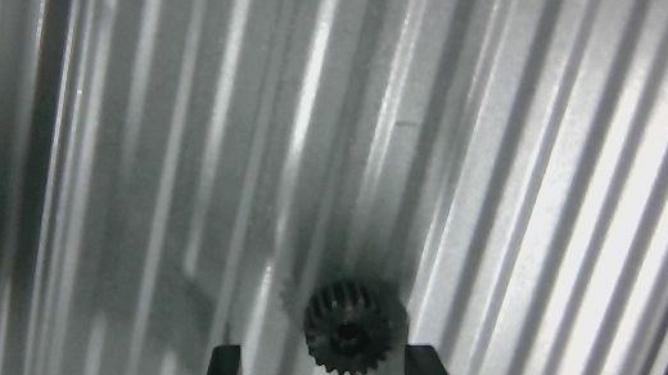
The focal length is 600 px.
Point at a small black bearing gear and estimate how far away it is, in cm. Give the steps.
Pixel: (346, 320)
Edges: (336, 281), (357, 373)
Size in the image = sqrt((357 - 336)^2 + (373 - 281)^2) = 94 px
Real size ≈ 2.3 cm
Depth = focal length * real size / size in the image = 600 * 2.3 / 94 = 14.7 cm
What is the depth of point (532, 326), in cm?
15.8
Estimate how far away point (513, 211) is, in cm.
15.1
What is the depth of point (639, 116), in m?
0.15
